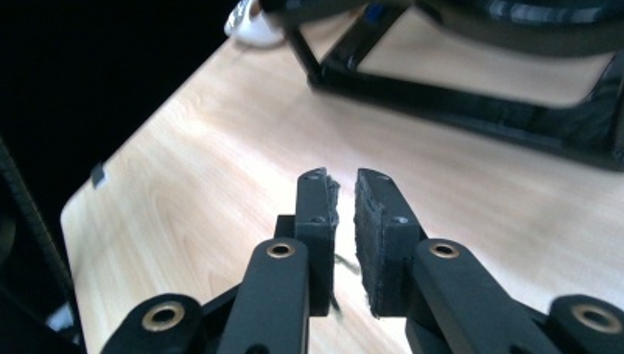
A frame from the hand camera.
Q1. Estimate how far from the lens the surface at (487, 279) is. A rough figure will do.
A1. approximately 0.06 m

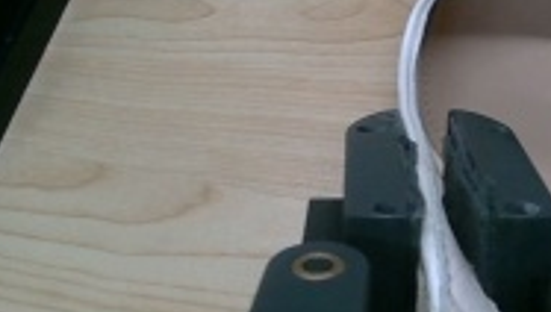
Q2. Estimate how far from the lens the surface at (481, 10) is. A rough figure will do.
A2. approximately 0.17 m

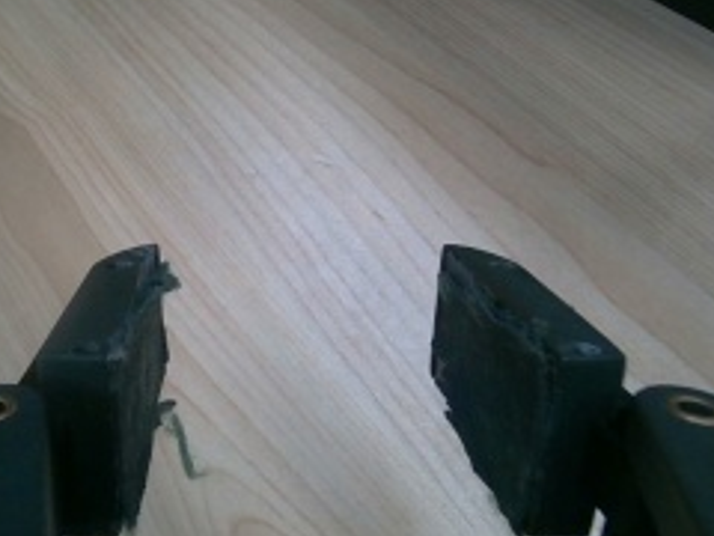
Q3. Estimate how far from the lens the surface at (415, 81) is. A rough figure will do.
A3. approximately 0.22 m

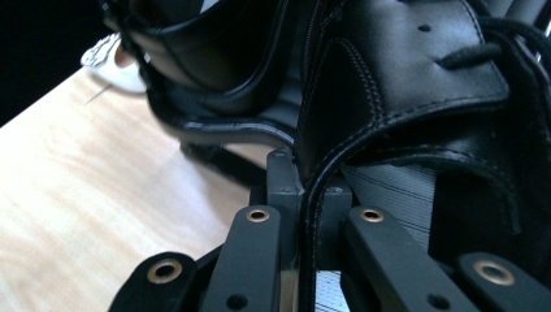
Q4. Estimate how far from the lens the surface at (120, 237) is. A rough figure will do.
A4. approximately 0.29 m

